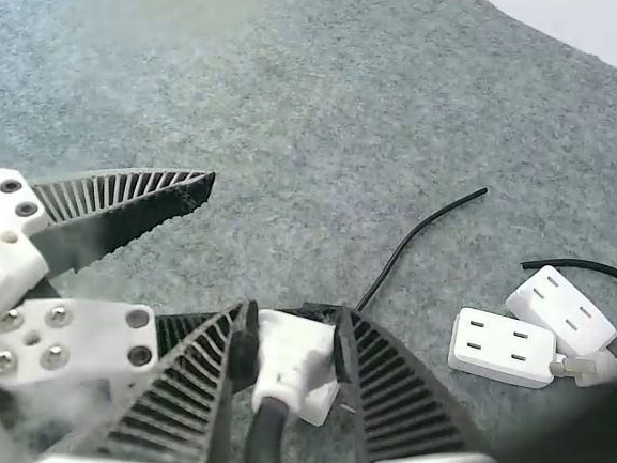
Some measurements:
**please estimate depth for the spot at pixel column 214, row 199**
0.294 m.

**What distance separates the spot at pixel column 400, row 133 from the camera?**
0.316 m.

**Compare the depth of the spot at pixel column 463, row 247 and the spot at pixel column 480, row 50; which is closer to the camera?**
The spot at pixel column 463, row 247.

